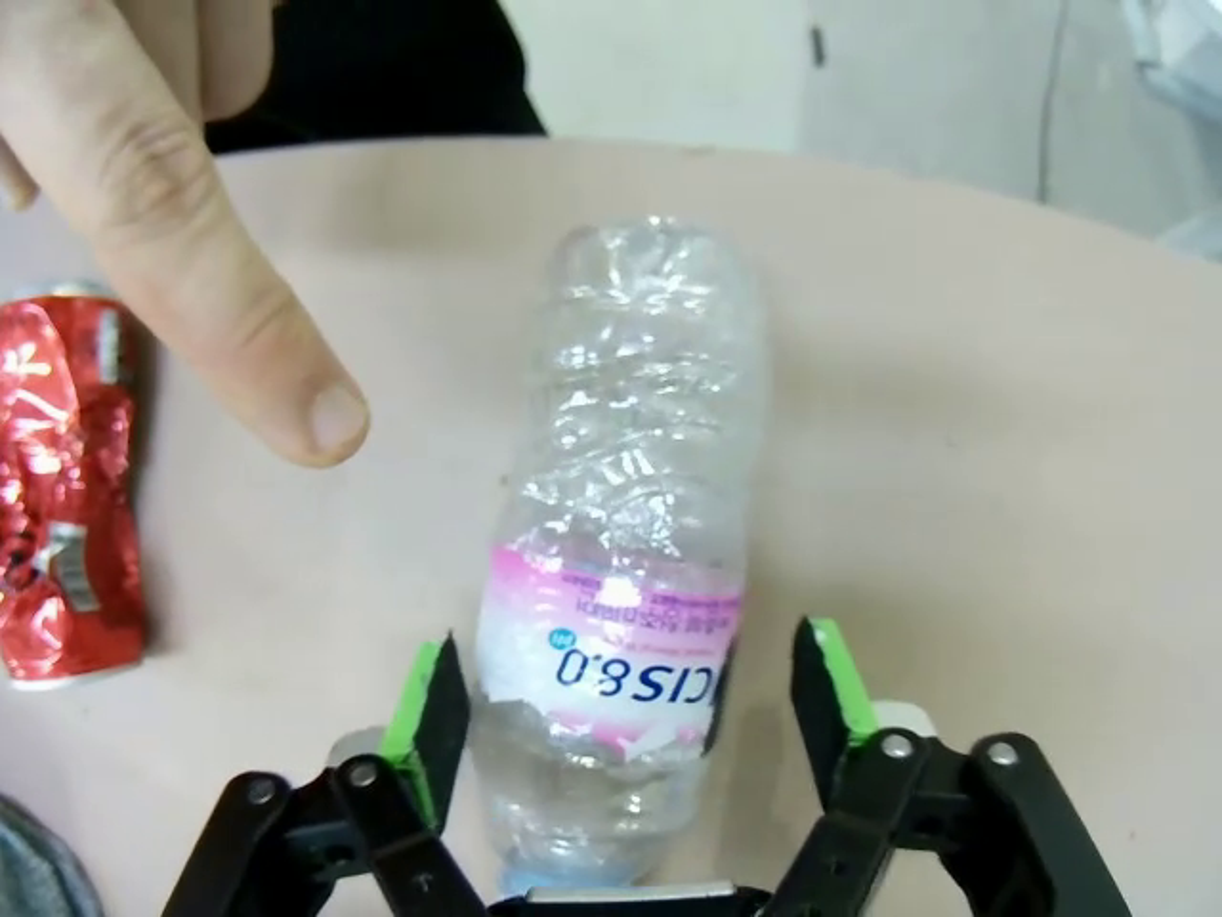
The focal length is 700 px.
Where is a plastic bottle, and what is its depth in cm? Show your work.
Pixel: (621, 480)
Edges: (495, 535), (743, 582)
Size in the image = √((743 − 495)² + (582 − 535)²) = 252 px
Real size ≈ 5.1 cm
Distance = focal length × real size ÷ size in the image = 700 × 5.1 ÷ 252 = 14.2 cm
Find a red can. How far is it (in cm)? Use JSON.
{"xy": [67, 497], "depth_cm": 16.7}
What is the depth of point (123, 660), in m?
0.174
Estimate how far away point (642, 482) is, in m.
0.129
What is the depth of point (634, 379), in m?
0.130
